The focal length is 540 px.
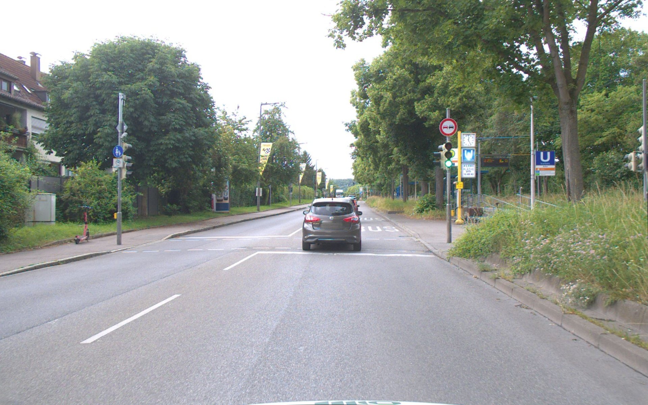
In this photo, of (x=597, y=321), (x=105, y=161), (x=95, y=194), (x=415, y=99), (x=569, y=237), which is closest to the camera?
(x=597, y=321)

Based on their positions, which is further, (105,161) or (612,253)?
(105,161)

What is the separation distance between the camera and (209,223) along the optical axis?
107ft

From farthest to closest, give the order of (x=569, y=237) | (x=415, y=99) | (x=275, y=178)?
(x=275, y=178) > (x=415, y=99) > (x=569, y=237)

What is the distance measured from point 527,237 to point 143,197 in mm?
26443

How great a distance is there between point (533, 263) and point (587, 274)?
1816 millimetres

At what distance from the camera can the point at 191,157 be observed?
3110 centimetres

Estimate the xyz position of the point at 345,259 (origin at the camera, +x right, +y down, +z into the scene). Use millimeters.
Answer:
(420, 1508, 14236)

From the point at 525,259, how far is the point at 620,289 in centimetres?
323

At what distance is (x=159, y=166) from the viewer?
104 ft

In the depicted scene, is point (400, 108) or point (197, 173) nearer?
point (400, 108)

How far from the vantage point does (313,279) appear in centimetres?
1069

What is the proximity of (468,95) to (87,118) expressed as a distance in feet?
70.6

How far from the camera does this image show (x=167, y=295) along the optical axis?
8.90 meters

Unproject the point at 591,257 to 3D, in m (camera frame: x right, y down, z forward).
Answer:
(3.41, 0.72, 7.08)

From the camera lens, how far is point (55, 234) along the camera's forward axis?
763 inches

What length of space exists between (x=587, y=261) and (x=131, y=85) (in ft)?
86.7

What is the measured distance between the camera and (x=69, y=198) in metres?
24.7

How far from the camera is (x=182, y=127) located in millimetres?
30214

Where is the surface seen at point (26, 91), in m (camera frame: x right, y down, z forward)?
(-22.44, -7.63, 40.42)

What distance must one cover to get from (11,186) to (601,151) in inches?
1964

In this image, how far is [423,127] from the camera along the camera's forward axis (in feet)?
124

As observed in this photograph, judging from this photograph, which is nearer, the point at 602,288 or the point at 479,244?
the point at 602,288
